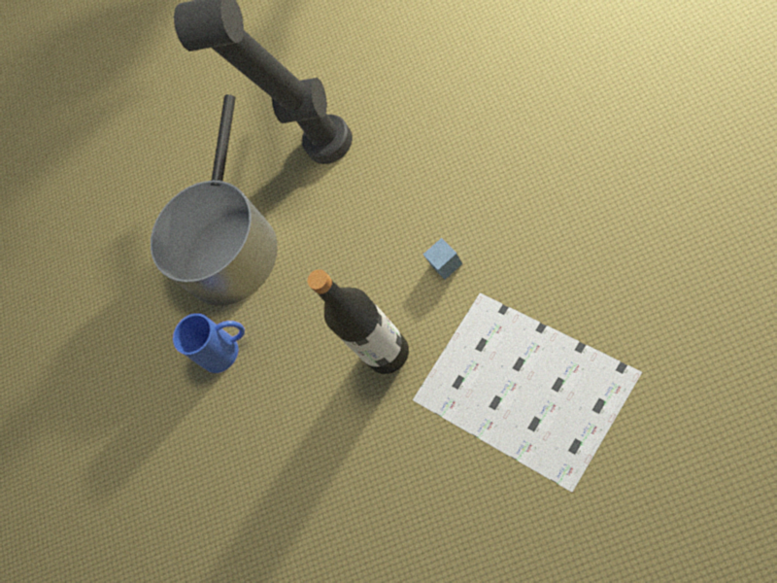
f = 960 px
How far back from the lens is the spot at column 174, row 186, in feet? 6.3
For this image, determine the depth of the bottle at column 360, row 325. (in feet) 4.7
Where along the depth axis is the mug at column 216, row 347, counting from the camera, in feet? 5.4
Is the block at column 443, row 258 less than 4 feet away from where the picture was taken? no
